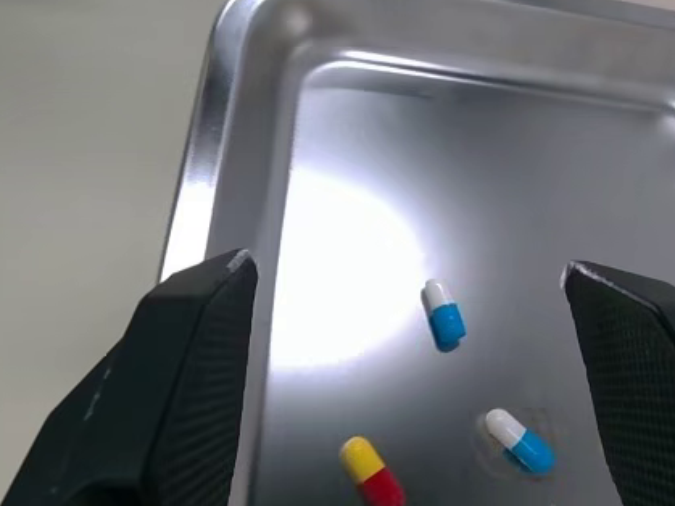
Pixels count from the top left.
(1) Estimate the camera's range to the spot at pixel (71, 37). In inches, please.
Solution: 8.7
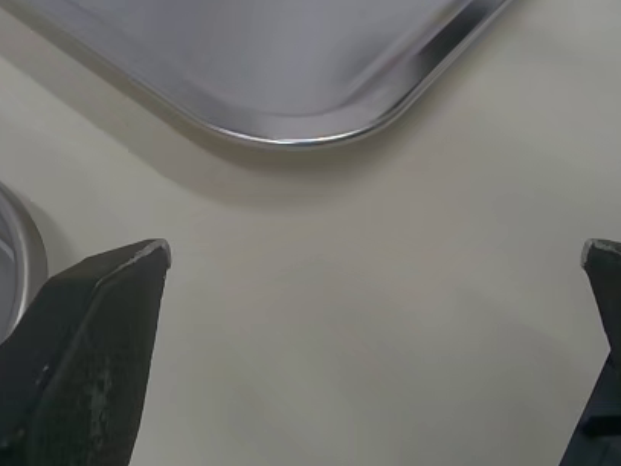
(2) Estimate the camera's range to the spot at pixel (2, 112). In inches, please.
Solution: 7.6
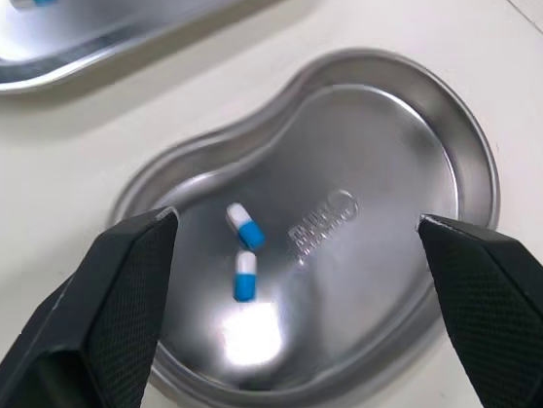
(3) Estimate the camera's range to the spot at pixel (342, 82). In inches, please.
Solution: 7.3
